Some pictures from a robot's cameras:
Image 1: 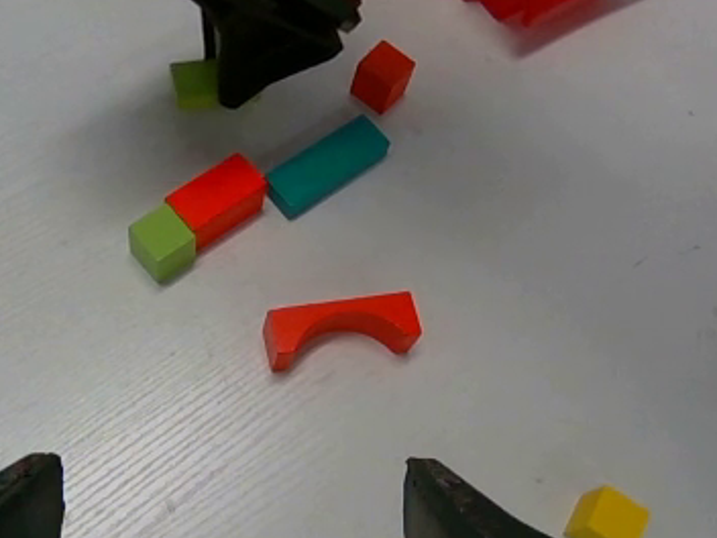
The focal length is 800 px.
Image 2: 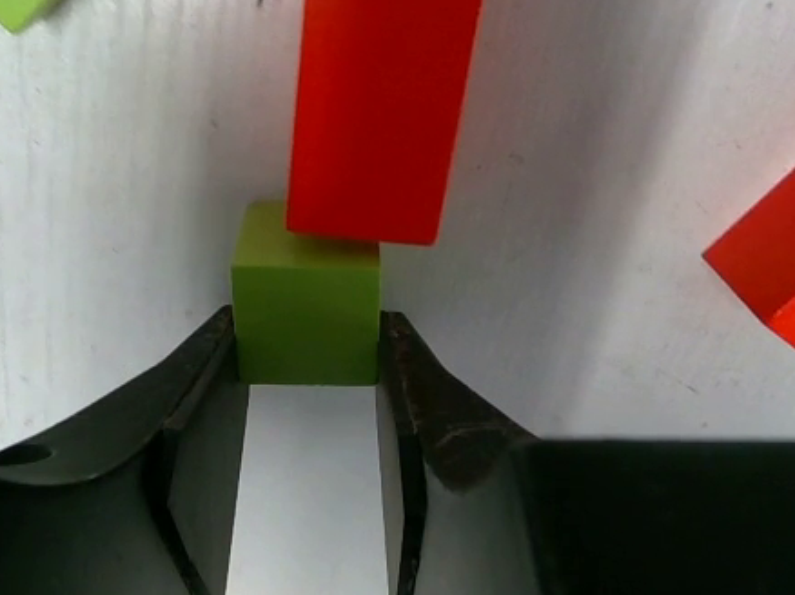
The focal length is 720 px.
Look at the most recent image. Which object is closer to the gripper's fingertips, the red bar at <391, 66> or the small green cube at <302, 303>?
small green cube
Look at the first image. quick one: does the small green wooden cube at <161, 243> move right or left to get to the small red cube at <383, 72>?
right
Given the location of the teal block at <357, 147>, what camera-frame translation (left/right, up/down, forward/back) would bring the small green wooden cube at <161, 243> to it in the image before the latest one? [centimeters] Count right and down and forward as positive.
+10.5, -6.3, +5.0
